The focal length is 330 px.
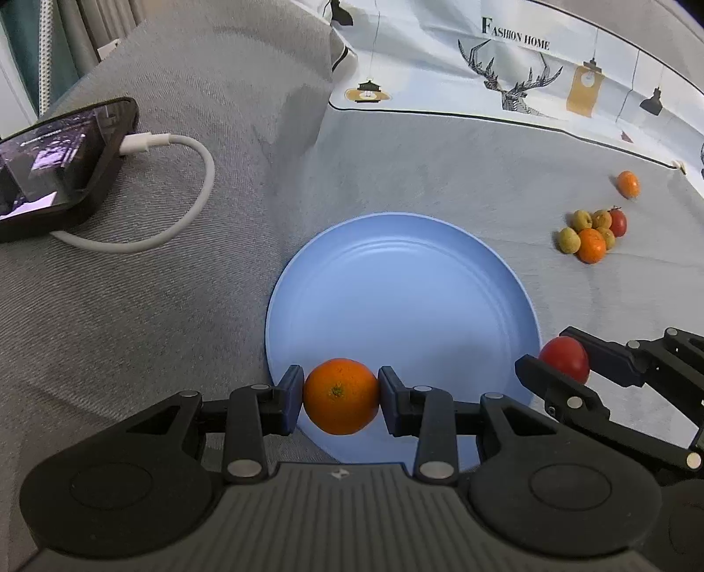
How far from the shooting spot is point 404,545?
0.132ft

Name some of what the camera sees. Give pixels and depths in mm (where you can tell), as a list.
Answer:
- red tomato [565,357]: 135 mm
- phone [57,166]

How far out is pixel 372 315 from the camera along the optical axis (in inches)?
9.27

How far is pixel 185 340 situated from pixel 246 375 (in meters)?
0.047

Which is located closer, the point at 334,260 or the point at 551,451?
the point at 551,451

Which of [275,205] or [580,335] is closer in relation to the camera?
[580,335]

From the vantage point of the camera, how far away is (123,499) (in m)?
0.042

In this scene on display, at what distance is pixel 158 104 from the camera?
0.142 m

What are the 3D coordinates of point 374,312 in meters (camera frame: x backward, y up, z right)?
(-0.236, -0.012, 0.022)

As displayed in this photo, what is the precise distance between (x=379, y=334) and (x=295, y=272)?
74 mm

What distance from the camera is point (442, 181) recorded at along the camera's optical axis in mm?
315

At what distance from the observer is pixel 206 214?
0.160 m

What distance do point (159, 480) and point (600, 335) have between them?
1.101 feet

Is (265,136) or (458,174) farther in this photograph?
(458,174)

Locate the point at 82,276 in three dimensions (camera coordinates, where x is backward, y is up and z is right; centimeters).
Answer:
(-10.0, 0.8, -10.4)

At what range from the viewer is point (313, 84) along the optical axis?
10.16 inches

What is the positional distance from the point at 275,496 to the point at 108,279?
0.363 feet

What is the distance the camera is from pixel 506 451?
61 millimetres
